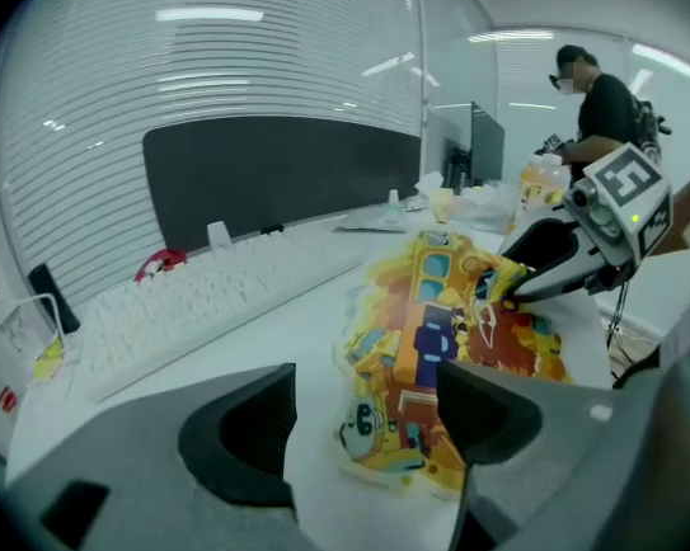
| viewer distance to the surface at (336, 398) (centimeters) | 12.2 |
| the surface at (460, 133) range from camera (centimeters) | 82.1 |
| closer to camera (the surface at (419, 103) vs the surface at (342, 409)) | surface at (342, 409) |
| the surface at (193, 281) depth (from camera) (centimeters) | 20.3 |
